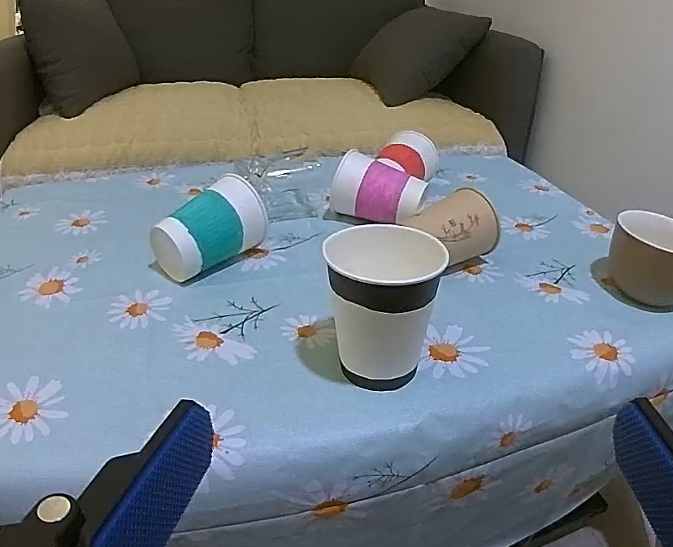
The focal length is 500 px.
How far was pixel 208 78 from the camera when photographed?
1.363m

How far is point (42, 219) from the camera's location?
21.07 inches

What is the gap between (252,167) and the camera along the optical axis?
0.513 metres

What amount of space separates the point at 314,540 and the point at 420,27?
4.081 feet

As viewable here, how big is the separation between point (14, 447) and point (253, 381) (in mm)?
174

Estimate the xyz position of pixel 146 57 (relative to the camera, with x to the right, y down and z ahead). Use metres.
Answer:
(-0.555, -0.596, 1.255)

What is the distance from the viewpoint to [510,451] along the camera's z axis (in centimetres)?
33.3

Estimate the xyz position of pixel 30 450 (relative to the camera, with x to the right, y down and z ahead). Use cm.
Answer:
(-19.8, 11.0, 26.1)

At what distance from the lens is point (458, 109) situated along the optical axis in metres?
1.167

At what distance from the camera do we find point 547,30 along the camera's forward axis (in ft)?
3.404

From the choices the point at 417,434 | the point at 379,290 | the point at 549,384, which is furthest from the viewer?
the point at 549,384

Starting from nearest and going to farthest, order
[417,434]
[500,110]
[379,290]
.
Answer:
[379,290] → [417,434] → [500,110]

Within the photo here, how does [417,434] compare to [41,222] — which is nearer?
[417,434]

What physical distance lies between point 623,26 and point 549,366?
843mm

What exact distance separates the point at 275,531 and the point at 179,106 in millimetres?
1012

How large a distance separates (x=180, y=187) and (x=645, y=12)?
890 millimetres

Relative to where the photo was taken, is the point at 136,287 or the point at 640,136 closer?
the point at 136,287

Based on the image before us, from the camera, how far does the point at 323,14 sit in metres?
1.355

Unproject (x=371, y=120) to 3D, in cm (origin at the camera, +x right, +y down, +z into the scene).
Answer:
(7.1, -33.8, 107.7)

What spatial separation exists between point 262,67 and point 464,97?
2.012 ft

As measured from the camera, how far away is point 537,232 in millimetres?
553

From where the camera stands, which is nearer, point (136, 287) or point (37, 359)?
point (37, 359)

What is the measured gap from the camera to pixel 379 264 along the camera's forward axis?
0.296 m
